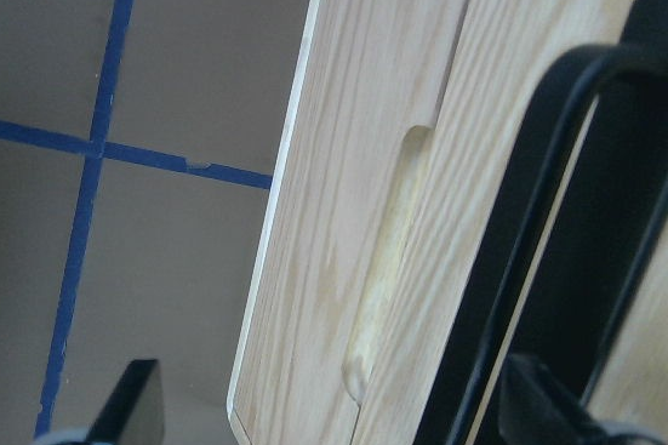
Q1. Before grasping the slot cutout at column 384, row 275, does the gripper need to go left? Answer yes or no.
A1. no

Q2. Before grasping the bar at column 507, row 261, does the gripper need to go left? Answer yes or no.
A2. no

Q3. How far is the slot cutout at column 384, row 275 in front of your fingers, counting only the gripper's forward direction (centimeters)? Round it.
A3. I'd say 9cm.

